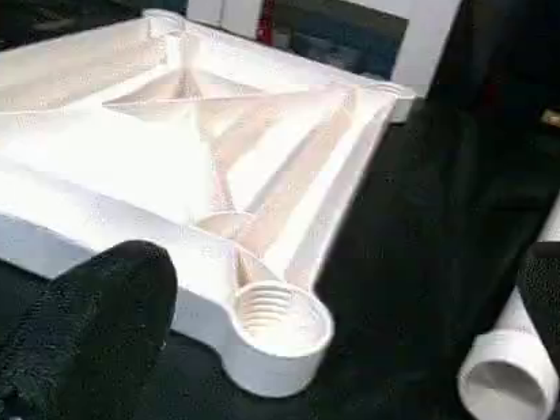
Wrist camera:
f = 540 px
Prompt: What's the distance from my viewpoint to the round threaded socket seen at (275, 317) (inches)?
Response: 11.4

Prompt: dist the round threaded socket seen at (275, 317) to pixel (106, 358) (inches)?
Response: 8.6

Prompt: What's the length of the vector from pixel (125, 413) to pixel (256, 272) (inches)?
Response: 8.7

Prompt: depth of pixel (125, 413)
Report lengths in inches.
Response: 3.1

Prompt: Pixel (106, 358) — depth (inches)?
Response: 3.0

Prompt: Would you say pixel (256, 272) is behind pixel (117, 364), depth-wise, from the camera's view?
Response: Yes.

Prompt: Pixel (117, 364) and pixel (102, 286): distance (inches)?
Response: 0.5

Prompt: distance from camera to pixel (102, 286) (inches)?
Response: 3.1

